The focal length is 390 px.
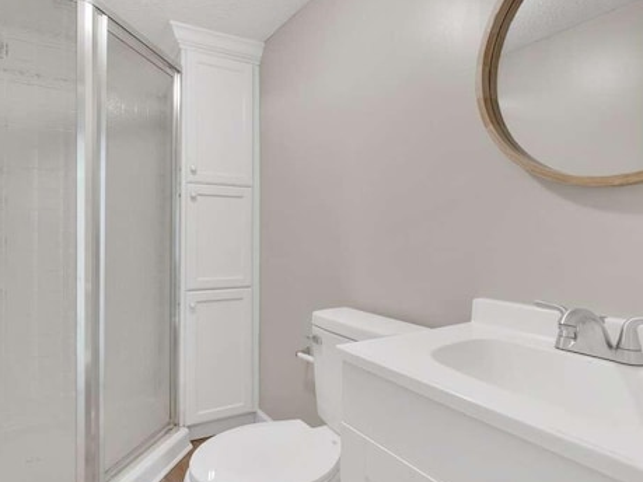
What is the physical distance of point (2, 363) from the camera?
1.38m

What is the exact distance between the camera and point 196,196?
1.95 metres

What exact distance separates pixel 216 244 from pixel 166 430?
946 millimetres

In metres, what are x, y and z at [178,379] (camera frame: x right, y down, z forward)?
(-0.72, 0.69, 1.91)

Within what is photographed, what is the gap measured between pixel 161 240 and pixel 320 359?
102cm

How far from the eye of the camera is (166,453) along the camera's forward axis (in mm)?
1716

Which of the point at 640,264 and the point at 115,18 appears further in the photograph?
the point at 115,18

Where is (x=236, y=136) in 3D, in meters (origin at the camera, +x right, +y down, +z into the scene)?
(-0.47, -0.56, 2.08)

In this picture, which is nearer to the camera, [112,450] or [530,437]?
[530,437]

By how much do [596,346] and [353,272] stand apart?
830mm

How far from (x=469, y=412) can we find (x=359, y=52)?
131cm

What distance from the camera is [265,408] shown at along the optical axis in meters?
2.06

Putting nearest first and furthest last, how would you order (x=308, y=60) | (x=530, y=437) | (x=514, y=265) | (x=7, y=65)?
1. (x=530, y=437)
2. (x=514, y=265)
3. (x=7, y=65)
4. (x=308, y=60)

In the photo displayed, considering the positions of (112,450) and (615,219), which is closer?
(615,219)

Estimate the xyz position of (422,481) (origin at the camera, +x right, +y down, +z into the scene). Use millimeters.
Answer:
(157, 379, 630)

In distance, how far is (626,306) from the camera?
808 mm

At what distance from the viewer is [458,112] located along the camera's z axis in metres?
1.12

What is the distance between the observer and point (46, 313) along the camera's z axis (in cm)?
142

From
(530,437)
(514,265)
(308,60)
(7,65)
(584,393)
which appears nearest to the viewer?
(530,437)

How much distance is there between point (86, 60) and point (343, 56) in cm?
98

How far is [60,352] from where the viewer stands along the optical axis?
1.41 meters

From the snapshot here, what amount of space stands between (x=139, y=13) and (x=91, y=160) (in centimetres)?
86

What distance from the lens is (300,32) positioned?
1.81 meters
